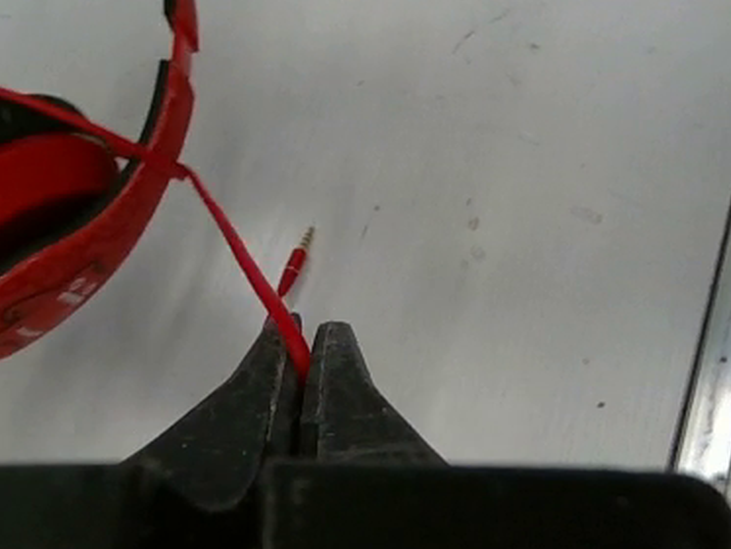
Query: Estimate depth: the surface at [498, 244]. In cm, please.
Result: ~35.9 cm
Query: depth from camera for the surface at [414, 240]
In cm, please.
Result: ~36.8 cm
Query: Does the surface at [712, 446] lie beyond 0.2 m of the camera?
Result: yes
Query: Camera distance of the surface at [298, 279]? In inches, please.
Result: ~14.7 in
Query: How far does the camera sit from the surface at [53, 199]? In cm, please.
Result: ~23.0 cm
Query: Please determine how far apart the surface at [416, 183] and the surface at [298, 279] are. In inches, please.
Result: ~2.9 in
